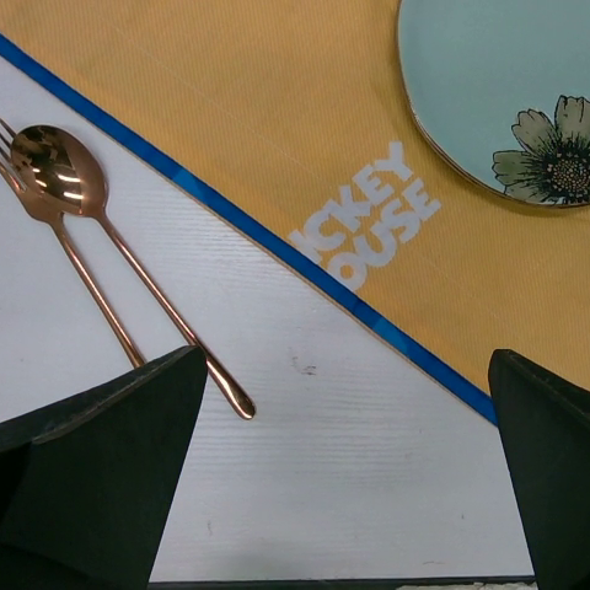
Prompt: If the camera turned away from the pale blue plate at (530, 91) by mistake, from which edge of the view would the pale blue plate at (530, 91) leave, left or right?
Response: right

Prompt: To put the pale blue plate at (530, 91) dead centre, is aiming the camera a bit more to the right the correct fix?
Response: yes

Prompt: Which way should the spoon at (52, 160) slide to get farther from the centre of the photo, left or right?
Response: left

